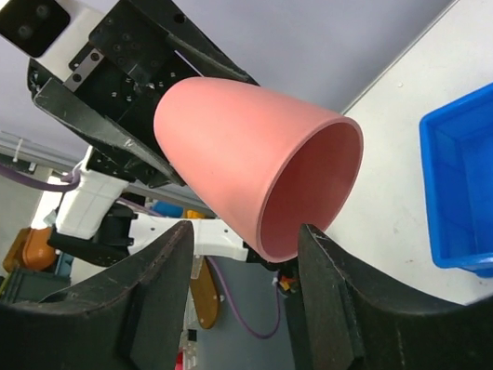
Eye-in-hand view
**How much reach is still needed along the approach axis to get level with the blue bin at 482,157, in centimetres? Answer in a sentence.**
The along-axis distance from the fingertips to the blue bin at 482,157 works out to 24.8 cm.

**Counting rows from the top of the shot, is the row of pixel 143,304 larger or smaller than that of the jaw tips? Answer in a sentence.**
The row number is larger for pixel 143,304.

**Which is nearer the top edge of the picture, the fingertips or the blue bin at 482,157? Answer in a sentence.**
The blue bin at 482,157 is nearer the top of the picture than the fingertips.

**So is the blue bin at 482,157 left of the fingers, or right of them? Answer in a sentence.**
With the gripper as reference, the blue bin at 482,157 sits to the right.

